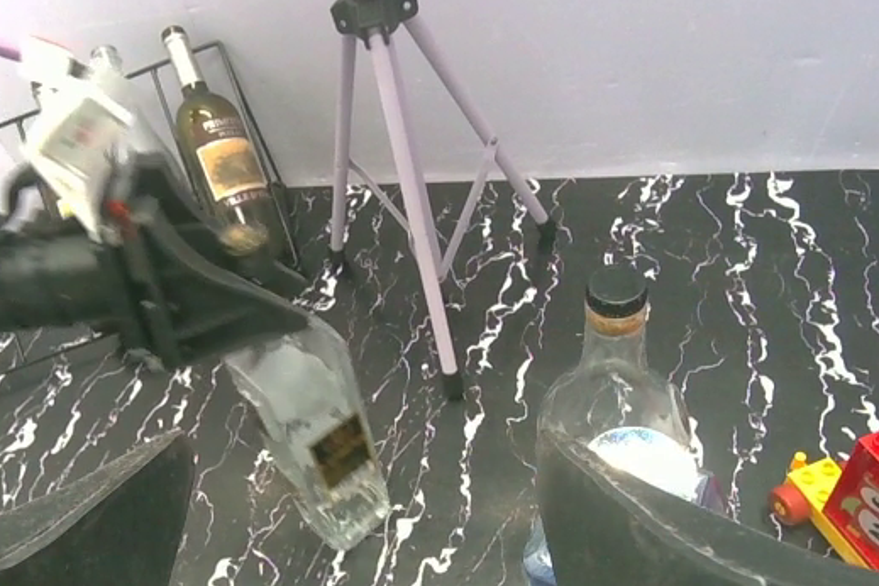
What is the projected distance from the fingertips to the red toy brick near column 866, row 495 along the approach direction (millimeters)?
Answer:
Roughly 110 mm.
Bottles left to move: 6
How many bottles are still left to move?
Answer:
There are 6 bottles left to move.
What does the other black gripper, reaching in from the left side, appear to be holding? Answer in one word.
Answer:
Bottle
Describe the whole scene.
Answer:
Several glass bottles, a tripod and a red and yellow toy are on a dark veined surface in front of a pale wall. A black gripper reaches in from the left by a clear bottle with a dark and gold label, and a dark wine bottle rests in a black wire rack behind it. The dark jaws of the camera's own gripper show at the bottom of the view.
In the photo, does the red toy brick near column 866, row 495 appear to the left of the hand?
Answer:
No.
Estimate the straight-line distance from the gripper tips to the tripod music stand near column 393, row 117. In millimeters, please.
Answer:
Roughly 395 mm.
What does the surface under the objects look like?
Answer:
Black with white marble-like veins
